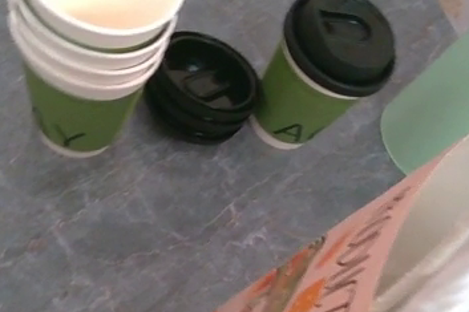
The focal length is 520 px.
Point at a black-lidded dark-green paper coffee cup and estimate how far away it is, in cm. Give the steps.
Position in the image: (334, 56)
Edges: (274, 54), (375, 92)
Apparent span = sqrt((375 - 274)**2 + (92 - 54)**2) = 108 px
Physical span ~ 7.7 cm
Depth = focal length * physical span / apparent span = 520 * 7.7 / 108 = 37.1 cm
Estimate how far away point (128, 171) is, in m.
0.409
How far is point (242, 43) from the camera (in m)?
0.494
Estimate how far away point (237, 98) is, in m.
0.424
